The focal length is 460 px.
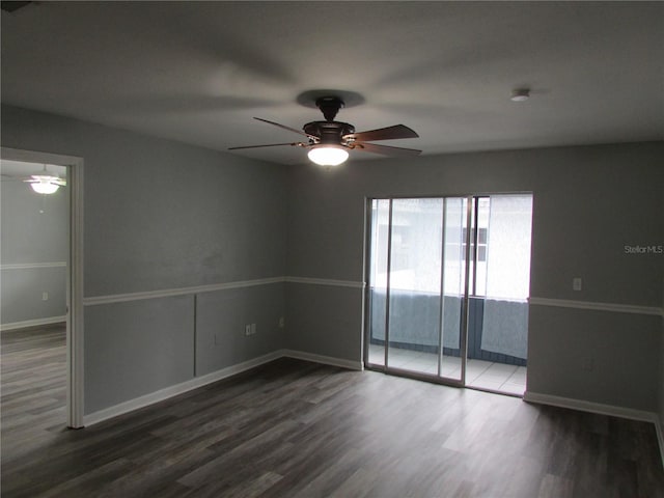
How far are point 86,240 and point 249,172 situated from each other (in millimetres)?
2031

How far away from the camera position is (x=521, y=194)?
183 inches

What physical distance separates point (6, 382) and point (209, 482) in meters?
3.09

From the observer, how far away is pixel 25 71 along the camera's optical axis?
2.44m

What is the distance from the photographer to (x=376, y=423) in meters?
3.81

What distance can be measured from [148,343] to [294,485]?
2015mm

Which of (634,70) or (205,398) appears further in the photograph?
(205,398)

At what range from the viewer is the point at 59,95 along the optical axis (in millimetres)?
2902

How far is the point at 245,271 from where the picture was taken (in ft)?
17.1

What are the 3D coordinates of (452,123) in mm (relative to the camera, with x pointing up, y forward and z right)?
(942, 3443, 911)

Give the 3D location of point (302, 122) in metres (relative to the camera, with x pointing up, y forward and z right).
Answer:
(0.96, 3.47, -0.22)

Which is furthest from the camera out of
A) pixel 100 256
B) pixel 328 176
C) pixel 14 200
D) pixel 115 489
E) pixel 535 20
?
pixel 14 200

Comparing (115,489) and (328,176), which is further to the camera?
(328,176)

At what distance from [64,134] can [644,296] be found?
492cm

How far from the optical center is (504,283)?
5.47 m

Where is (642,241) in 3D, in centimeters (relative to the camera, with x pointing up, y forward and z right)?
(7, 395, 268)

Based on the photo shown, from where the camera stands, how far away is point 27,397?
166 inches

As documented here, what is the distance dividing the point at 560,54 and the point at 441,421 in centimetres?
295

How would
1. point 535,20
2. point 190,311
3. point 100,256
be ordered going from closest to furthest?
point 535,20 < point 100,256 < point 190,311

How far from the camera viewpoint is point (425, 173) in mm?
4898

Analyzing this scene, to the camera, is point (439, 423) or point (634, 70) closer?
point (634, 70)

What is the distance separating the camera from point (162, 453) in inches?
126

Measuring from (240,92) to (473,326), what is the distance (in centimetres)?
437
